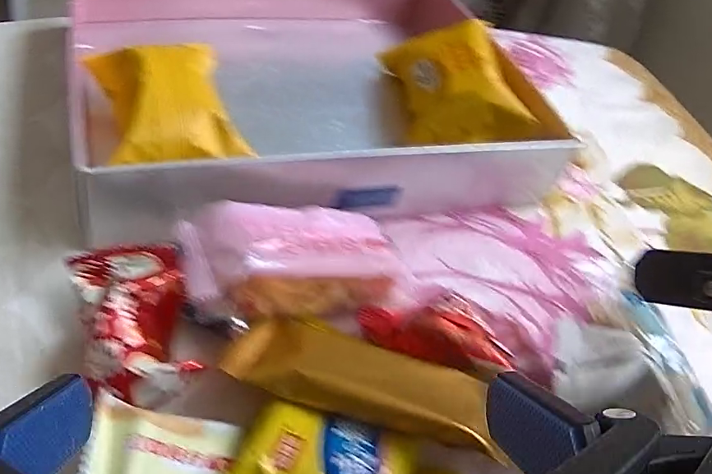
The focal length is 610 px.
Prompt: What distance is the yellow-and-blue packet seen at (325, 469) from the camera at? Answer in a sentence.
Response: From where the picture was taken, the yellow-and-blue packet seen at (325, 469) is about 17.9 cm away.

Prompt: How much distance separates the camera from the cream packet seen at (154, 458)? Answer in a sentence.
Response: In this image, the depth of the cream packet seen at (154, 458) is roughly 17.2 cm.

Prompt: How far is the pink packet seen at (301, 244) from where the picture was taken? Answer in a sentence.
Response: The pink packet seen at (301, 244) is at a depth of 22.8 cm.

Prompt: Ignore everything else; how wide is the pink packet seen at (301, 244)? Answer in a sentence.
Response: The pink packet seen at (301, 244) is roughly 4.2 cm across.

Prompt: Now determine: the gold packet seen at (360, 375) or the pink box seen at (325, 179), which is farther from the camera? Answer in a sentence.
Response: Comparing the pink box seen at (325, 179) and the gold packet seen at (360, 375), the more distant object is the pink box.

